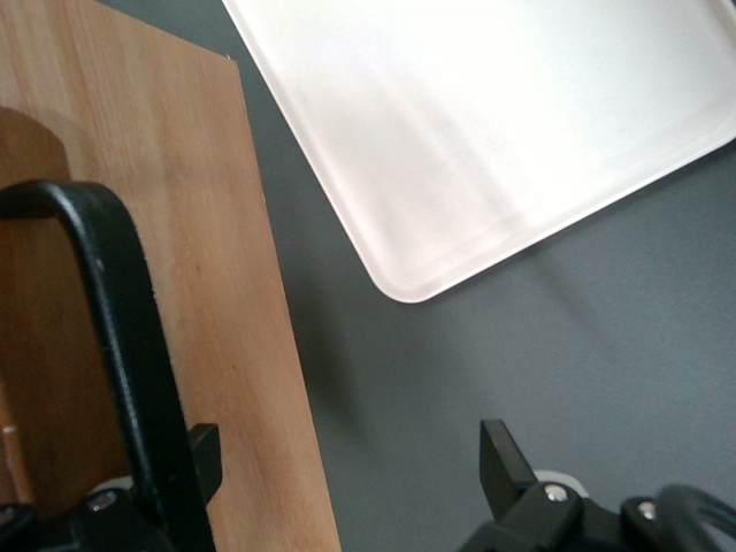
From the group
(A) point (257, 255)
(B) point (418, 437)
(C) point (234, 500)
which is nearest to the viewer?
(C) point (234, 500)

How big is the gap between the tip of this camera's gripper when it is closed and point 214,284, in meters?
0.07

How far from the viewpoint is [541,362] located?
0.32m

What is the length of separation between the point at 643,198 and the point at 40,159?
0.30 m

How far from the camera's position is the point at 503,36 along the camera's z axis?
0.960ft

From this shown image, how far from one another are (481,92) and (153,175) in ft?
0.77

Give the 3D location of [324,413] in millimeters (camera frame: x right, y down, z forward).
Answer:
(-45, 126, 408)

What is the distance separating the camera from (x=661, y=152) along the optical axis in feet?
0.87

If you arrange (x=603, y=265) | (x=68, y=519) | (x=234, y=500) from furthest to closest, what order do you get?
(x=603, y=265) → (x=234, y=500) → (x=68, y=519)

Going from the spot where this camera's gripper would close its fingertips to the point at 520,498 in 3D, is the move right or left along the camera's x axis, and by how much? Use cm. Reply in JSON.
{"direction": "right", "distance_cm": 4.2}

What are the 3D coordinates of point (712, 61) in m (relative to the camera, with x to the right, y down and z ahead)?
(0.193, -0.123, 0.250)

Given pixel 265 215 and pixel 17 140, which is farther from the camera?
pixel 265 215

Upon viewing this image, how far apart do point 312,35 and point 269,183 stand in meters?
0.12

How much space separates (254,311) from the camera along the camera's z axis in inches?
7.02

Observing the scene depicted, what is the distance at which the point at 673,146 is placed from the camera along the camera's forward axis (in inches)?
10.38

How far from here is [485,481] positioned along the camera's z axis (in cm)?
12.7

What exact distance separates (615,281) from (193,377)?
0.861ft

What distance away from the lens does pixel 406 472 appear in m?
0.38

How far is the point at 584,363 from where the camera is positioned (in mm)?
305

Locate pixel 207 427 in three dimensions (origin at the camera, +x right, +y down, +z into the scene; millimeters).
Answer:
(-51, 46, 136)

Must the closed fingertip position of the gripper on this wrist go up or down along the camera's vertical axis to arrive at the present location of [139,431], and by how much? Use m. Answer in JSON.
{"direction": "up", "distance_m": 0.020}

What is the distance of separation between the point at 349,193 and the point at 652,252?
218mm

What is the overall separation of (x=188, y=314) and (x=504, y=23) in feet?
0.90

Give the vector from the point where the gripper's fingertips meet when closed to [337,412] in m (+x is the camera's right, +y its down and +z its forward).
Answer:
(-0.023, 0.070, 0.246)

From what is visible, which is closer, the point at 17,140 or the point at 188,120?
the point at 17,140

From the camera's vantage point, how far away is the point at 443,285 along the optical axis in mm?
336

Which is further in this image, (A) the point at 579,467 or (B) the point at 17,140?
(A) the point at 579,467
